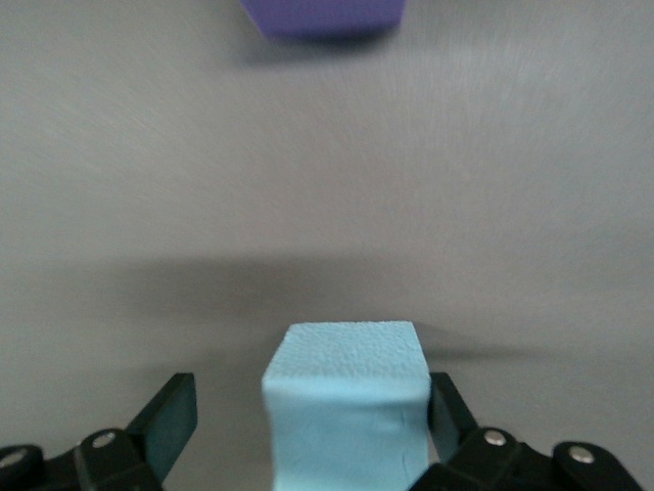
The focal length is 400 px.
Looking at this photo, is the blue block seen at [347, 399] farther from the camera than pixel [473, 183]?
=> nope
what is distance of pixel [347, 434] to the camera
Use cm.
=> 14.2 cm
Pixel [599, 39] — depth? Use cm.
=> 17.3 cm
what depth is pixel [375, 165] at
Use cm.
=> 18.7 cm
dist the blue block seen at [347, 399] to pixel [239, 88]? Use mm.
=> 145 mm
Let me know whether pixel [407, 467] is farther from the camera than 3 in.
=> yep
